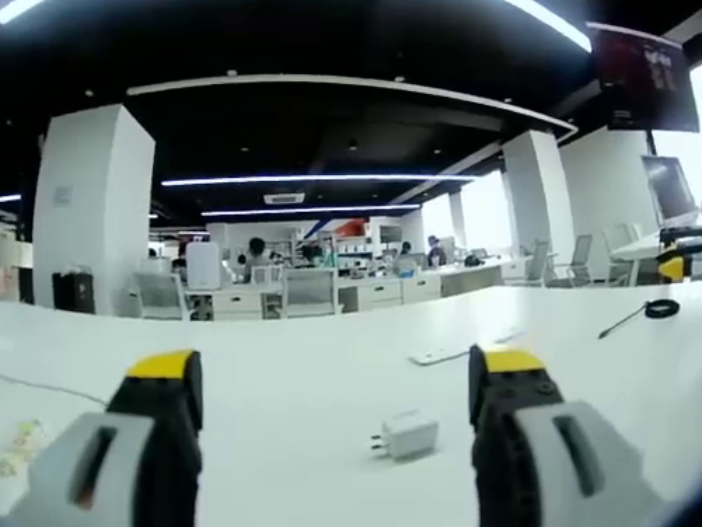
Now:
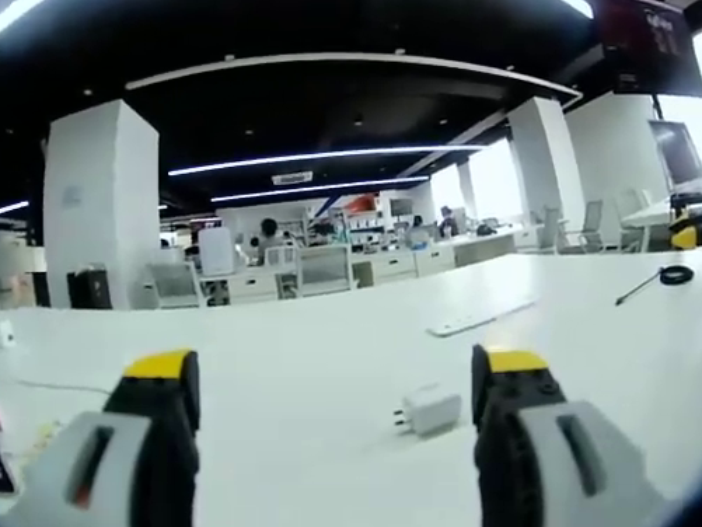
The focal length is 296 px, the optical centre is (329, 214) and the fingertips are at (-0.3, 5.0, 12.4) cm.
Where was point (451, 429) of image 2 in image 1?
[427, 455]
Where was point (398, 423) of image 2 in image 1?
[375, 448]
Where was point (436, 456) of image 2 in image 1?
[416, 477]
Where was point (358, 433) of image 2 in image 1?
[339, 456]
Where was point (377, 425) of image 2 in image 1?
[357, 449]
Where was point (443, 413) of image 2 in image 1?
[420, 439]
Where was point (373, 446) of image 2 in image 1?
[354, 468]
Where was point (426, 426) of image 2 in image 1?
[403, 451]
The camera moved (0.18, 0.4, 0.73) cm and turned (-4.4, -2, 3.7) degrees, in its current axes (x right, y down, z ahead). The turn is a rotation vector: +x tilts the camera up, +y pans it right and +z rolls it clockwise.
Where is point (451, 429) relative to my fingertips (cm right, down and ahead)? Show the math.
Same point in image 1: (427, 455)
Lens distortion: too large to triangulate
Depth by eye ~ 20.6 cm
Right of the camera ~ 11.5 cm
Down from the camera ~ 20.2 cm
Offset = (right, down, depth) - fingertips = (11.5, 20.2, 20.6) - (-0.3, 5.0, 12.4) = (11.8, 15.2, 8.2) cm
Between the fingers? no
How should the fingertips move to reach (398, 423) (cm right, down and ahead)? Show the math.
Same point in image 1: (375, 448)
Lens distortion: too large to triangulate
Depth by eye ~ 23.6 cm
Right of the camera ~ 6.9 cm
Down from the camera ~ 20.9 cm
Offset = (right, down, depth) - fingertips = (6.9, 20.9, 23.6) - (-0.3, 5.0, 12.4) = (7.2, 15.9, 11.2) cm
Between the fingers? no
